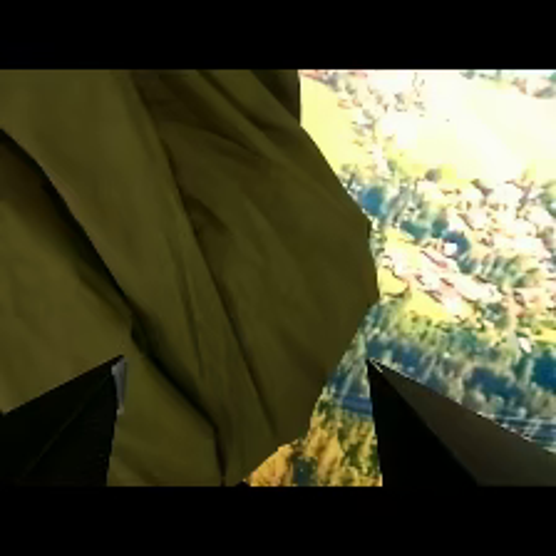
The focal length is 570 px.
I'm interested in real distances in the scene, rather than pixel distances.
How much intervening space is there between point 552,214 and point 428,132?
0.075 m

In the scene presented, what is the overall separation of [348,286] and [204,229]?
0.282ft

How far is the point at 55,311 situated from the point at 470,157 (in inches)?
9.11

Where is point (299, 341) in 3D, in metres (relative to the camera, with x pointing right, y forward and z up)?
(0.032, 0.315, -0.018)

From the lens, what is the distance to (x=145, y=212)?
0.299m

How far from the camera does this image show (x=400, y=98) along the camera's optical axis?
1.020 feet

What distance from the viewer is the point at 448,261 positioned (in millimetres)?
306

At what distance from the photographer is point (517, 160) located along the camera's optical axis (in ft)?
0.946

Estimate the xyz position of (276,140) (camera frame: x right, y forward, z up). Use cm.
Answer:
(2.0, 31.1, 9.2)

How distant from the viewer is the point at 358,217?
1.030 feet

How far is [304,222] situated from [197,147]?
7.2 cm

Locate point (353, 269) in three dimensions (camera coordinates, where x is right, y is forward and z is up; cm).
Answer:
(6.2, 31.4, 2.2)

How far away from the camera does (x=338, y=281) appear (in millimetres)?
315

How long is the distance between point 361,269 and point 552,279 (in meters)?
0.094

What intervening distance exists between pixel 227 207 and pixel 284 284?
54mm

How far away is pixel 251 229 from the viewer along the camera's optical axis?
31.5cm

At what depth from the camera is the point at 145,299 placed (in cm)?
29.2

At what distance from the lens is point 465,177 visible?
299 mm
